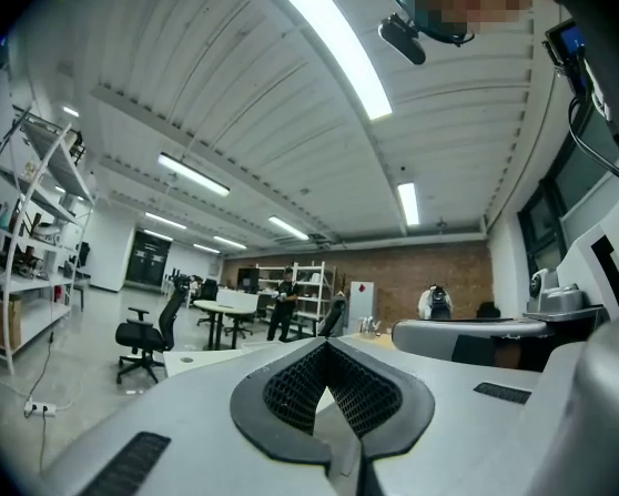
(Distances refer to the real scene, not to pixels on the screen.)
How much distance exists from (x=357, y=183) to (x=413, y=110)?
1341mm

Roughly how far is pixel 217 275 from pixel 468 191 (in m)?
7.917

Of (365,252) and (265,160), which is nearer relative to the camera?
(265,160)

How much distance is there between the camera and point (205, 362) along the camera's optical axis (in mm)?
559

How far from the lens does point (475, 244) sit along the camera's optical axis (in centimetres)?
267.2

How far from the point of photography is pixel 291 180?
8.657ft

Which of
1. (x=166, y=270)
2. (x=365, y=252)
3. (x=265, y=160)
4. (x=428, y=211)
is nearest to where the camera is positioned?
(x=265, y=160)

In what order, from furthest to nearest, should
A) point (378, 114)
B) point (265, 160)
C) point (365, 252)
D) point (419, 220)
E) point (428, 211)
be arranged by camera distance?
1. point (365, 252)
2. point (419, 220)
3. point (428, 211)
4. point (265, 160)
5. point (378, 114)

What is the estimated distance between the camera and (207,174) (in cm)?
259.4

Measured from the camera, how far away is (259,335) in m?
3.448

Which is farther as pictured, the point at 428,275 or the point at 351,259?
the point at 351,259

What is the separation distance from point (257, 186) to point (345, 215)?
186.3 centimetres

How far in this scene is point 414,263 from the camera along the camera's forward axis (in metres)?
3.426

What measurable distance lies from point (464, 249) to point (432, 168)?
227.6 cm

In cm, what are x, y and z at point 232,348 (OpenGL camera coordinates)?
(-127.9, -162.3, -235.8)

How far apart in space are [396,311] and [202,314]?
5.172 metres

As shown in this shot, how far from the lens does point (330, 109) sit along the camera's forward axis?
1.411m

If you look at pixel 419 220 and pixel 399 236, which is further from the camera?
pixel 399 236

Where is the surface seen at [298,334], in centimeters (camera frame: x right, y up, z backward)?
(-14.8, -111.9, -201.5)

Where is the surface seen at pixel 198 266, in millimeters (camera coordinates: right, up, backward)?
(-4253, -679, -5793)

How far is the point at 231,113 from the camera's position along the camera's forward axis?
1526mm

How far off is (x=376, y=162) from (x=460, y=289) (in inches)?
122.85

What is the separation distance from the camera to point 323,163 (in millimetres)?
2178
